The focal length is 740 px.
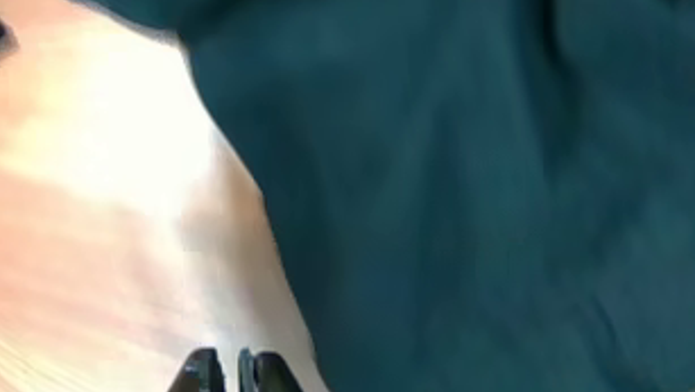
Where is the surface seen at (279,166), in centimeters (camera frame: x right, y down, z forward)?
(-3.8, -1.7, 40.9)

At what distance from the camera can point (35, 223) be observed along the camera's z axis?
1.738 ft

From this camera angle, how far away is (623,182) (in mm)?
324

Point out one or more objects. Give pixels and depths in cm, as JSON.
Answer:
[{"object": "clothes", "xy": [551, 48], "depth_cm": 33.6}]

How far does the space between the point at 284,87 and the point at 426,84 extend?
0.283 ft

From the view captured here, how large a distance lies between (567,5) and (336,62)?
0.380 feet

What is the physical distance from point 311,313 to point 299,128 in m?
0.098

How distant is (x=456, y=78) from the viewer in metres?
0.349

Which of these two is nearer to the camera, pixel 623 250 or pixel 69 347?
pixel 623 250

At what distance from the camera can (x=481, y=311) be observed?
13.83 inches

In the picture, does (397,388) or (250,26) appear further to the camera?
(250,26)

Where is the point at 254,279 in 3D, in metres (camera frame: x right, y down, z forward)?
(-0.053, 0.047, 0.419)

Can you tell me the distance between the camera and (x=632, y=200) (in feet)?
1.057

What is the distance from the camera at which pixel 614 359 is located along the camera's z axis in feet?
1.056

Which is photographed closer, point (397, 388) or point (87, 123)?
point (397, 388)

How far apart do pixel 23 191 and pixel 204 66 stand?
208 mm

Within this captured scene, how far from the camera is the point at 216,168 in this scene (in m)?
0.445

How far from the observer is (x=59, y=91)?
0.537m
